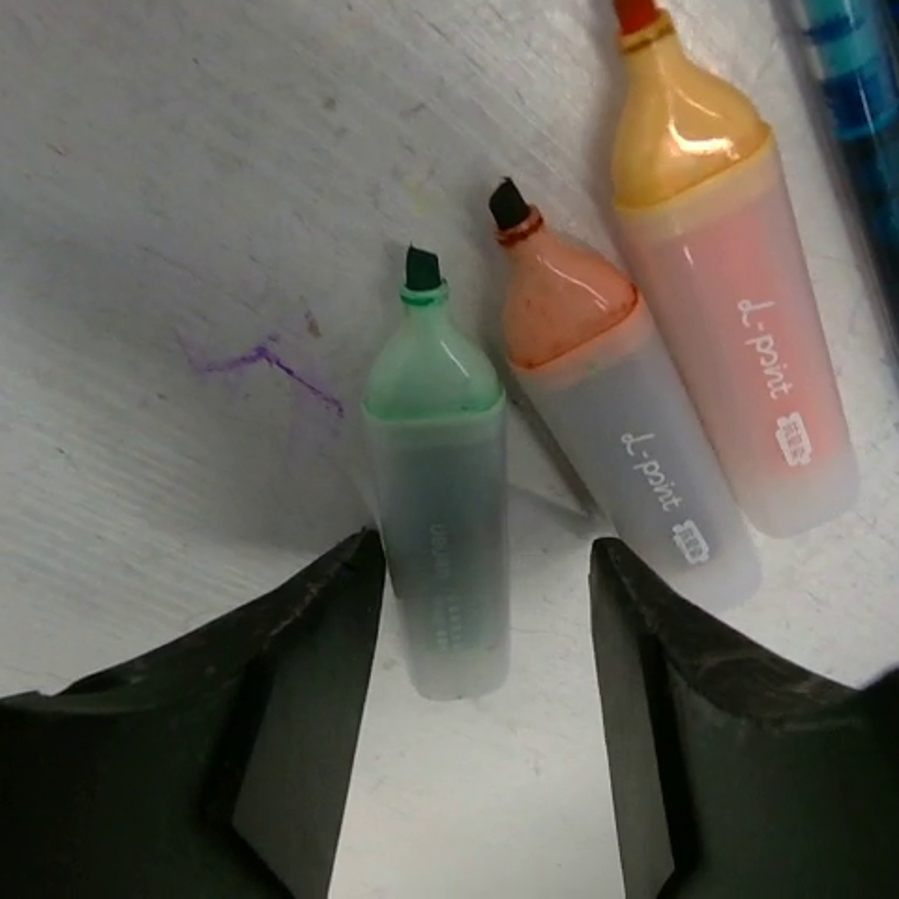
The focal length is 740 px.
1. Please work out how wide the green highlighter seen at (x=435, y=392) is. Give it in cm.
Approximately 2.2cm.
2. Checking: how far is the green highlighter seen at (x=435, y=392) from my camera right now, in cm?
Approximately 11.5cm.
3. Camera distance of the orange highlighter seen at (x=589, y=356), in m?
The orange highlighter seen at (x=589, y=356) sits about 0.114m away.
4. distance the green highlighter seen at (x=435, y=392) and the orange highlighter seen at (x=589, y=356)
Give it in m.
I get 0.025m.
